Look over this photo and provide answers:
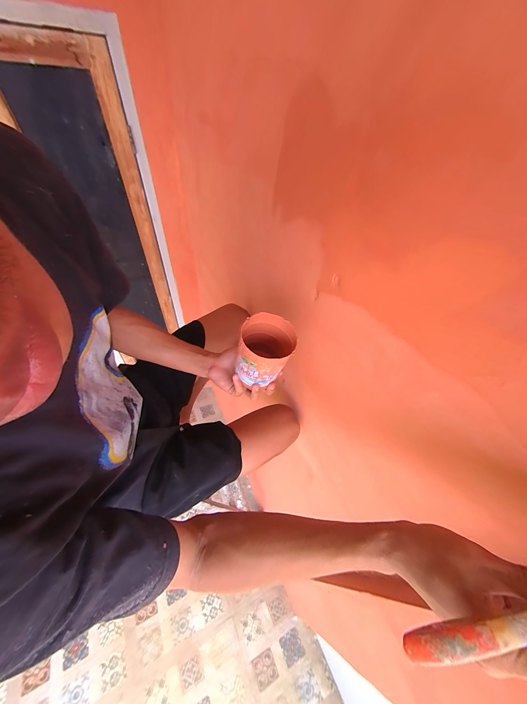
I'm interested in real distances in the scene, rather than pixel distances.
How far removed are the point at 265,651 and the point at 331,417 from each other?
157.5cm

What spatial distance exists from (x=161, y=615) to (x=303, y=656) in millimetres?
765

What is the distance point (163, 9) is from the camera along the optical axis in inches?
27.56

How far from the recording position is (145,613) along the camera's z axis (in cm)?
128.1

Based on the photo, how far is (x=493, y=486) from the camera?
10.57 inches

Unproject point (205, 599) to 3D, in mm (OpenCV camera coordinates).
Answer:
(-322, 1374, 1349)

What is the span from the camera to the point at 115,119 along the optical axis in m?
0.86

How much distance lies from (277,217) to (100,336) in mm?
373

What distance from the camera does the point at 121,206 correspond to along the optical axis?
1058mm

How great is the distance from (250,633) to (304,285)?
1.81 metres

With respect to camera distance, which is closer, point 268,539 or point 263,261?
point 268,539

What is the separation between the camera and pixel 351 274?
1.175 ft

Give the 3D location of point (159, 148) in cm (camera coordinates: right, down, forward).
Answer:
(-40.8, -79.6, 95.4)

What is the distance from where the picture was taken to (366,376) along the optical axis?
392mm

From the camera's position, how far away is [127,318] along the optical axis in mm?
441

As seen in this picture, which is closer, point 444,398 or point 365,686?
point 444,398

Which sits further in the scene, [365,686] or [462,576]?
[365,686]

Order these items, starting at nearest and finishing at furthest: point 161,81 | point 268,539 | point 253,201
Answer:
point 268,539 < point 253,201 < point 161,81

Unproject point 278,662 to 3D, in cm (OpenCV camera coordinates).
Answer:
(7.4, 157.1, 123.2)

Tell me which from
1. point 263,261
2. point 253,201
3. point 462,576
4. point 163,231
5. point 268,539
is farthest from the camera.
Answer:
point 163,231

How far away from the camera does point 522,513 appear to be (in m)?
0.25

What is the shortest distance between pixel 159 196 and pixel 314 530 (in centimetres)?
129.8

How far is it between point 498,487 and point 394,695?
659 mm
